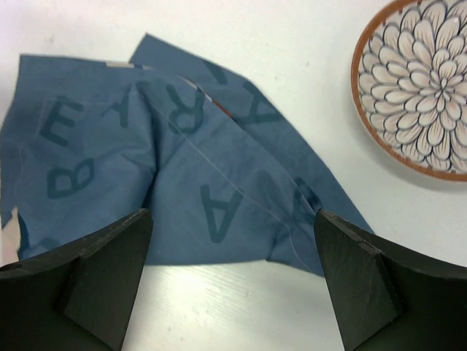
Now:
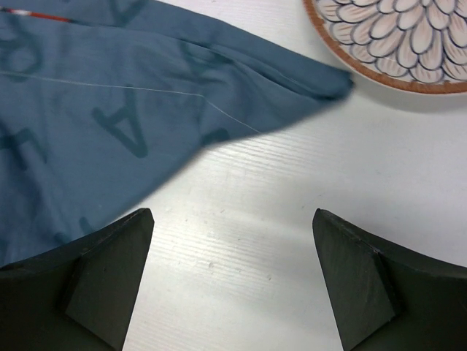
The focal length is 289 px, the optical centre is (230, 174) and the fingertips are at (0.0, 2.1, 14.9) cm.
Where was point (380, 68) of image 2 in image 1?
[404, 152]
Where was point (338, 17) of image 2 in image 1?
[375, 110]
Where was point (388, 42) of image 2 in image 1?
[410, 133]
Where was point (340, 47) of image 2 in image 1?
[377, 134]
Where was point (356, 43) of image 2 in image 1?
[387, 131]
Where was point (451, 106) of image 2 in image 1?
[453, 188]
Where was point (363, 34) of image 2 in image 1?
[392, 124]
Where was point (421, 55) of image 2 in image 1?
[434, 147]
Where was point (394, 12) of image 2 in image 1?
[416, 111]
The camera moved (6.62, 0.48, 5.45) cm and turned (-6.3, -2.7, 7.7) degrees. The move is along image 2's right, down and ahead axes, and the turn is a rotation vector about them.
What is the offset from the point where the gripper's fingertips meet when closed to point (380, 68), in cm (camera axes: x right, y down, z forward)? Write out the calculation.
Match in image 1: (404, 152)
Lens distortion: small
With the camera's turn undone = (404, 152) rotated by (6.3, 2.7, -7.7) degrees = (420, 93)
Disparity in x = 420 - 380 = 40 px
Pixels from centre = 420 - 230 = 190 px
Depth = (focal length * move right - pixels from centre * move ahead) / disparity = (289 * 6.62 - 190 * 5.45) / 40 = (1913.18 - 1035.5) / 40 = 877.68 / 40 = 21.9 cm
Right of the camera = (x - centre x) * depth / focal length = (380 - 230) * 21.9 / 289 = 11.4 cm
Down from the camera = (y - centre y) * depth / focal length = (68 - 174) * 21.9 / 289 = -8.0 cm
Offset = (right, down, depth) - fingertips = (11.4, -8.0, 21.9) - (0.0, 2.1, 14.9) = (11.4, -10.1, 7.0) cm
Between the fingers? no
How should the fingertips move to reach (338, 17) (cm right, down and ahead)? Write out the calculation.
Match in image 1: (375, 110)
Lens distortion: small
With the camera's turn undone = (375, 110) rotated by (6.3, 2.7, -7.7) degrees = (385, 52)
Disparity in x = 385 - 338 = 47 px
Pixels from centre = 385 - 230 = 155 px
Depth = (focal length * move right - pixels from centre * move ahead) / disparity = (289 * 6.62 - 155 * 5.45) / 47 = (1913.18 - 844.75) / 47 = 1068.43 / 47 = 22.7 cm
Right of the camera ≈ 8.6 cm
Down from the camera ≈ -12.5 cm
Offset = (right, down, depth) - fingertips = (8.6, -12.5, 22.7) - (0.0, 2.1, 14.9) = (8.6, -14.6, 7.8) cm
Between the fingers? no
